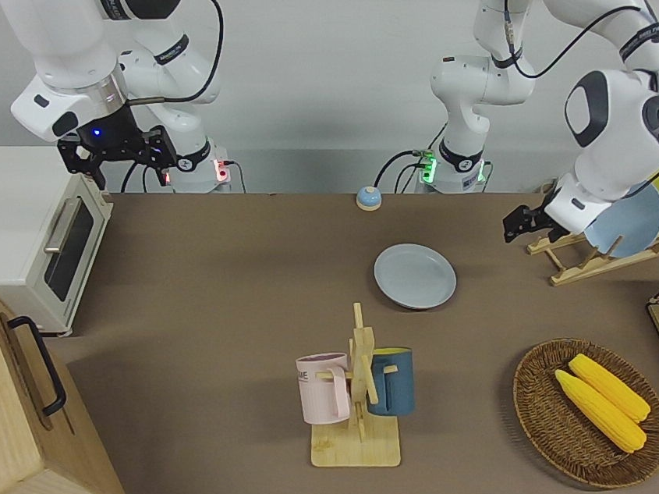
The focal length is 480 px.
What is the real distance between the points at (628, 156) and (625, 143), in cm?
1.7
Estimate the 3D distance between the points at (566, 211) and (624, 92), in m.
0.17
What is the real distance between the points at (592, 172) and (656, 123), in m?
0.10
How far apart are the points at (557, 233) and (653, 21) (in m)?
0.36
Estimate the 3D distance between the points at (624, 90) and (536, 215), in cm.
23.6
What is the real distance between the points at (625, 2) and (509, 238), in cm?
40.3
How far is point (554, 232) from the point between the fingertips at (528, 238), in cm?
4.7
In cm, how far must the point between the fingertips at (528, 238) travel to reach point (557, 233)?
5.1
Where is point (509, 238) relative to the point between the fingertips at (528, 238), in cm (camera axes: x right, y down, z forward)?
-4.6, 0.2, -2.6
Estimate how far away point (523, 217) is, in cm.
82.4
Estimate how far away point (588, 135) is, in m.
0.69
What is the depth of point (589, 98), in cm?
67.4
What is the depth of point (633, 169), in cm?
64.9
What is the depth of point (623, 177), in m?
0.67
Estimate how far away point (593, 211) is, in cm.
72.3
